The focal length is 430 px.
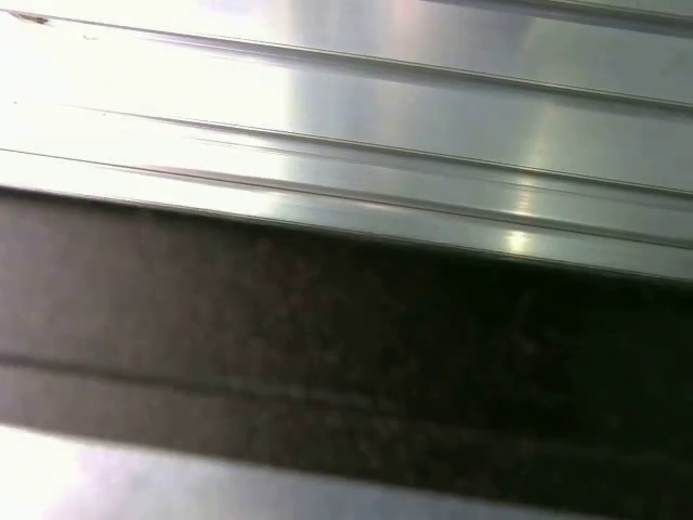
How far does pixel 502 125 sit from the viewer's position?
186 mm

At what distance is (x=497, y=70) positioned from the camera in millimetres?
185

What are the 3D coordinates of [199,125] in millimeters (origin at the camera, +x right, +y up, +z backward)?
(-65, 62, -190)

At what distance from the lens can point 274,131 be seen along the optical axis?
18.9 cm

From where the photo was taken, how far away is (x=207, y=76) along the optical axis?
0.188 metres

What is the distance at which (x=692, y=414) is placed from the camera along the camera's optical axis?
175mm

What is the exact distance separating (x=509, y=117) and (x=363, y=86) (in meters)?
0.065

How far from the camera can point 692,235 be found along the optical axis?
0.182m

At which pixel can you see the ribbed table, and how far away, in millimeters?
(325,107), 187 millimeters

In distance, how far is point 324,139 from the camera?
188 millimetres

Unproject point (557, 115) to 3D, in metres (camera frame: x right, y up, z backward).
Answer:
(0.092, 0.065, -0.185)

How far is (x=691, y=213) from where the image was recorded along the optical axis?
182 mm

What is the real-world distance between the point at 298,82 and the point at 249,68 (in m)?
0.023
